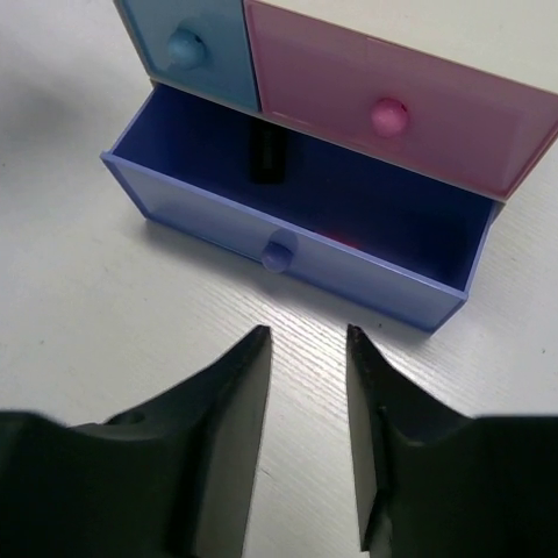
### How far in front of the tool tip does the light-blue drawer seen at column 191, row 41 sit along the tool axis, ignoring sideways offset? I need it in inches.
6.4 inches

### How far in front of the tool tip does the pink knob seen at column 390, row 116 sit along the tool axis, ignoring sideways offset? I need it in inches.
4.8 inches

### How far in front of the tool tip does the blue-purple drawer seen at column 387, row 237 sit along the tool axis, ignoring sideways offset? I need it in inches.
6.1 inches

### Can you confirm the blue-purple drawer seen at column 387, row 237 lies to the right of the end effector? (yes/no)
yes

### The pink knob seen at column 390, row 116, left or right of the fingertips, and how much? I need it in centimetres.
right 3.6 centimetres

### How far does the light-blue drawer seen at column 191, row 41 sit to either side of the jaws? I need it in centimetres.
left 6.5 centimetres

